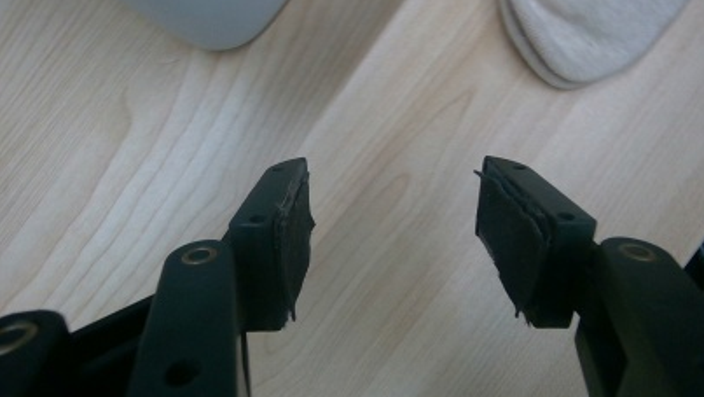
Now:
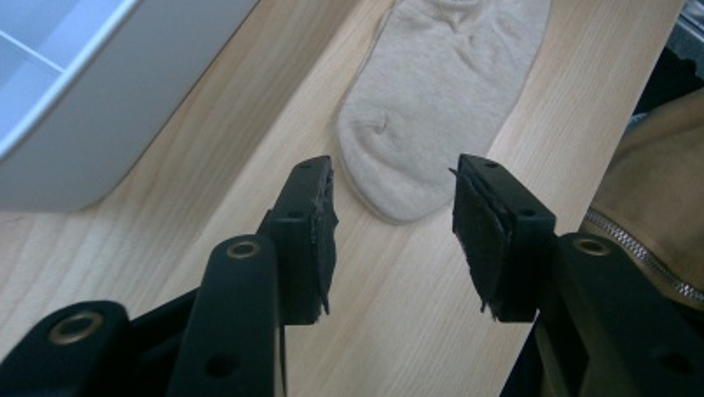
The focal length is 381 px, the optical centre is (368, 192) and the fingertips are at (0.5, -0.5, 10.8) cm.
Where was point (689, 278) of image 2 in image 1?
out of view
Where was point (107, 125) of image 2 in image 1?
out of view
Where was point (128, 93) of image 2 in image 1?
out of view
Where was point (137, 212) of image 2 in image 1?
[279, 66]
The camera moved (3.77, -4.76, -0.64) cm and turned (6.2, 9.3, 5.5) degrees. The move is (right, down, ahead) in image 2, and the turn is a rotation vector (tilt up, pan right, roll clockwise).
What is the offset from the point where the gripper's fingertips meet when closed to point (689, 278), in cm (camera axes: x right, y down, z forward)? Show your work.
In image 1: out of view, so can't triangulate
Estimated depth ≈ 23.6 cm
Right of the camera ≈ 20.1 cm
Down from the camera ≈ 5.4 cm
From the fingertips = (right, down, depth) − fingertips = (20.1, 5.4, 23.6) − (0.5, -0.5, 10.8) = (19.6, 5.9, 12.8) cm
Between the fingers? no
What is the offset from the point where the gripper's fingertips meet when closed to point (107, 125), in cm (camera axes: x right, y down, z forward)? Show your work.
In image 1: out of view, so can't triangulate
Estimated depth ≈ 14.3 cm
Right of the camera = (x − centre x) × depth / focal length = (107 − 368) × 14.3 / 381 = -9.8 cm
Down from the camera = (y − centre y) × depth / focal length = (125 − 192) × 14.3 / 381 = -2.5 cm
From the fingertips = (right, down, depth) − fingertips = (-9.8, -2.5, 14.3) − (0.5, -0.5, 10.8) = (-10.3, -2.0, 3.5) cm
Between the fingers? no
